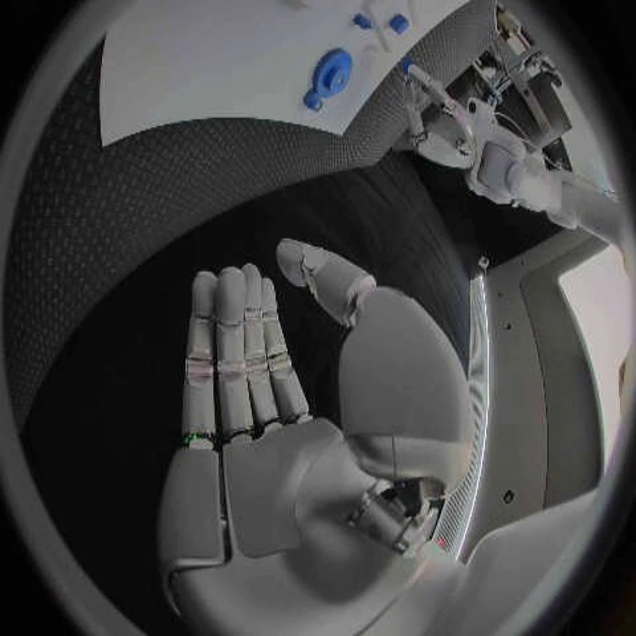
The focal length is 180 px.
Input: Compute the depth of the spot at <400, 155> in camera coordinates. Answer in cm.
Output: 171.2 centimetres, roughly.
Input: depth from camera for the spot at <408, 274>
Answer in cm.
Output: That's 128.1 centimetres.
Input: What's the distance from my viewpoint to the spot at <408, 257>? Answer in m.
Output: Roughly 1.322 metres.
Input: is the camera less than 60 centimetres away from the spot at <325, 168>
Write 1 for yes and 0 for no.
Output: 1
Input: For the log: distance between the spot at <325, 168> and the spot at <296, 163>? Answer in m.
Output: Around 0.135 metres.
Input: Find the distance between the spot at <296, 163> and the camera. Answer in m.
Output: Close to 0.295 metres.
